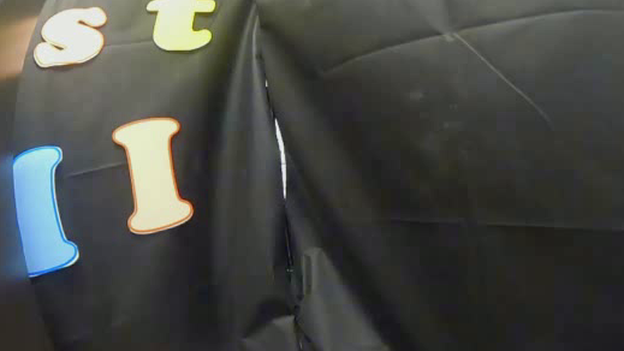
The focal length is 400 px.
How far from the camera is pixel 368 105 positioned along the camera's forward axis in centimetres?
74.6

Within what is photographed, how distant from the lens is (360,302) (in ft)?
2.798

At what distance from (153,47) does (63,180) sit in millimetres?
464

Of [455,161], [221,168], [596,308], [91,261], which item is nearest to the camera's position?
[596,308]

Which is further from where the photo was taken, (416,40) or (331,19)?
(331,19)

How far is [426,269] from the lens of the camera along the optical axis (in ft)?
2.205

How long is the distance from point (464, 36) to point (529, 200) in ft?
1.072

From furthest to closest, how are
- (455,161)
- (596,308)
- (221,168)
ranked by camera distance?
(221,168)
(455,161)
(596,308)

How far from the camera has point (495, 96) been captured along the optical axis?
1.752ft

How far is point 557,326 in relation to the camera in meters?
0.449

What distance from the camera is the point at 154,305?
2.623 feet

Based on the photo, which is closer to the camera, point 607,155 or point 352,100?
point 607,155

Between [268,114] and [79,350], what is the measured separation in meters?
0.824

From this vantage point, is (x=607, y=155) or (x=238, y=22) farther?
(x=238, y=22)

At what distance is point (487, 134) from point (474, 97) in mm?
72

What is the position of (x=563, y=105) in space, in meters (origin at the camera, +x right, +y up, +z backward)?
(0.336, 0.139, -0.452)

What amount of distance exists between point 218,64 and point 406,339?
97.4 cm

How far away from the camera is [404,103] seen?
0.674 metres

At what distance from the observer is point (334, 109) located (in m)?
0.843

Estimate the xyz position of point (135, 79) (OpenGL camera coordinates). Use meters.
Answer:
(-0.455, 0.310, -0.895)

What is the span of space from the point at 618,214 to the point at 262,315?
85.8 cm

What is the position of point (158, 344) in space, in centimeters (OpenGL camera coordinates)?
(-38.6, -41.6, -77.5)

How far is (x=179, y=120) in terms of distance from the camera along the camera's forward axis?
37.60 inches
